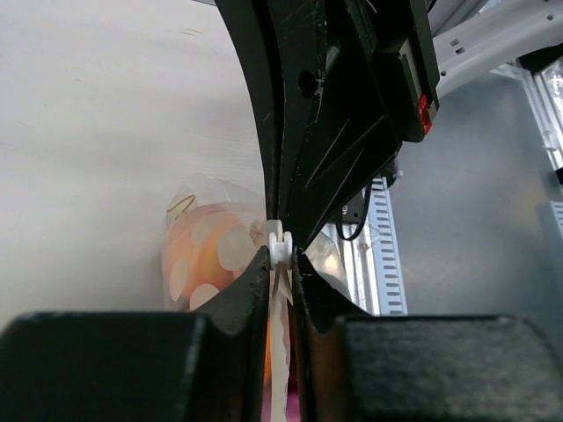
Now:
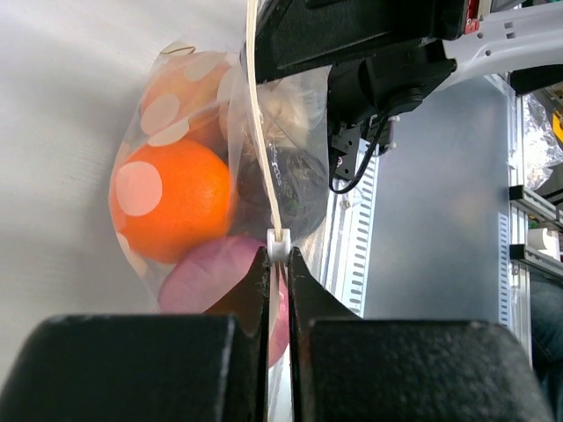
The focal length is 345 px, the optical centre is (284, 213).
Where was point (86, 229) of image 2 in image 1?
hidden
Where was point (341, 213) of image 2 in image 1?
[361, 256]
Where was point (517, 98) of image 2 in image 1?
[535, 77]
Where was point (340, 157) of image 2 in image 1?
[345, 206]
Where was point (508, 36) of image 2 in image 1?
[457, 52]
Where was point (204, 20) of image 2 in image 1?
[191, 128]
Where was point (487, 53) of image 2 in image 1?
[443, 73]
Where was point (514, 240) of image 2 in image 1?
out of view
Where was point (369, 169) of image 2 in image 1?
[379, 204]
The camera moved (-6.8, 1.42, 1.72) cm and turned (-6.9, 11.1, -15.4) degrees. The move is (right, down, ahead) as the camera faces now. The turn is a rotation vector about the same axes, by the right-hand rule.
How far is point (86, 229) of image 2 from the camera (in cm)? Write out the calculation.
Match in image 1: hidden, so can't triangulate
Depth by eye ≈ 27.6 cm
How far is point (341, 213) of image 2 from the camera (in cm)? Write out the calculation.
Match in image 1: (361, 256)
Lens distortion: small
Corrected for the turn = (361, 256) rotated by (6.9, -11.1, 15.4) degrees = (285, 224)
Parallax in x = 285 - 341 = -56 px
Pixels from centre = 285 - 284 = 1 px
Depth = (focal length × move right - pixels from centre × move ahead) / parallax = (345 × (-6.8) - 1 × 1.72) / (-56) = (-2346 - 1.72) / (-56) = -2347.72 / (-56) = 41.9 cm
